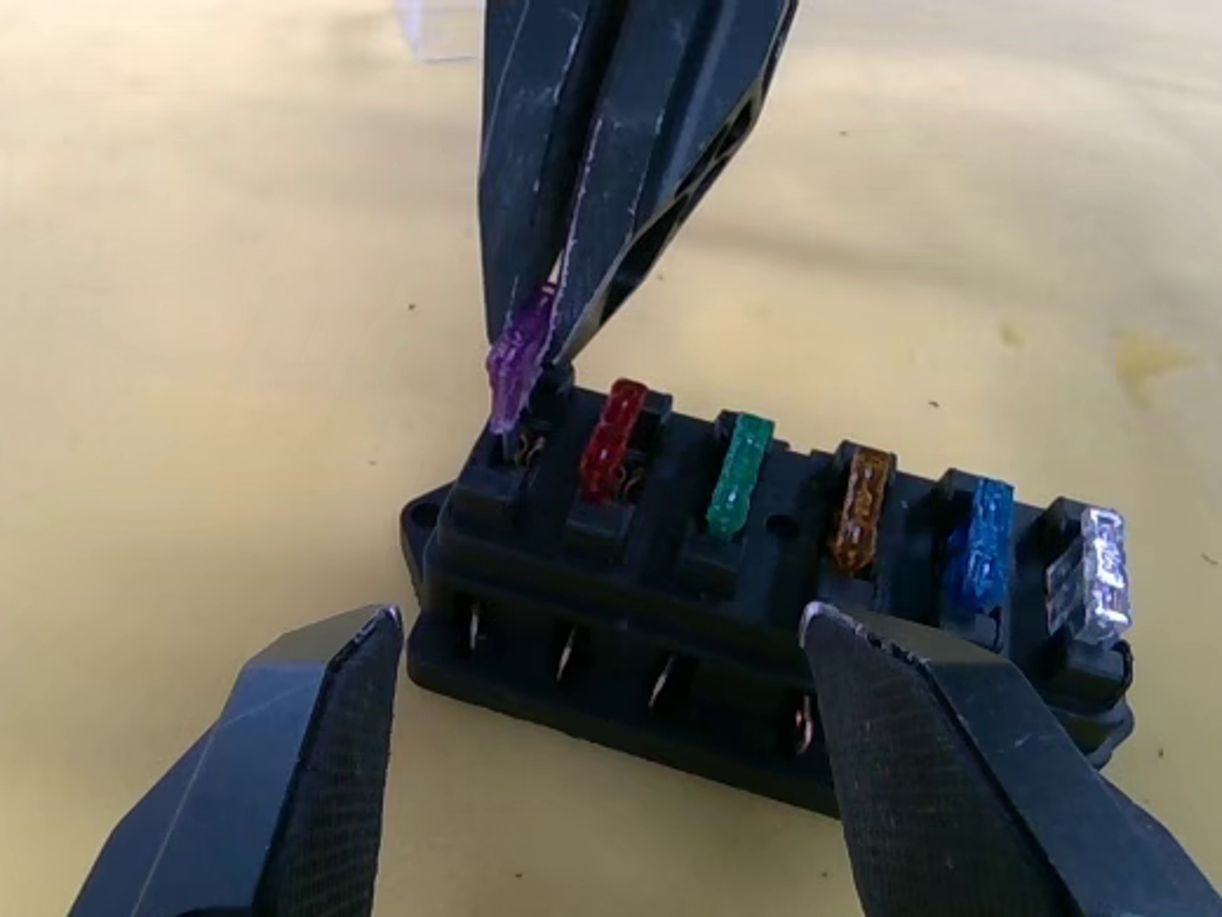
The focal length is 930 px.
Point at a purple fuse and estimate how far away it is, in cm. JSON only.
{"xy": [518, 351], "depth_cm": 11.7}
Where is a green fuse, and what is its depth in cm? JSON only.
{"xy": [753, 433], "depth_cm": 12.1}
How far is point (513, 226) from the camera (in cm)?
11.1
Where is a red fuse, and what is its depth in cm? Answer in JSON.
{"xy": [600, 469], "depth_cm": 12.0}
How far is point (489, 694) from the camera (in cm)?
13.3
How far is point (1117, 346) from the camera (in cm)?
20.5
